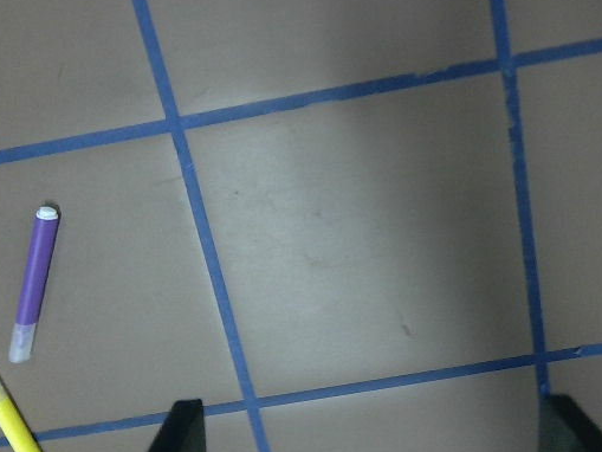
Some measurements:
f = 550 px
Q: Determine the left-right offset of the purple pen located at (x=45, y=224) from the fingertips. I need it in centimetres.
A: From here, 22.2 centimetres to the left.
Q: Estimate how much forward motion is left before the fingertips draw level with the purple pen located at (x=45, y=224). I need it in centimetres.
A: 24.8 centimetres more.
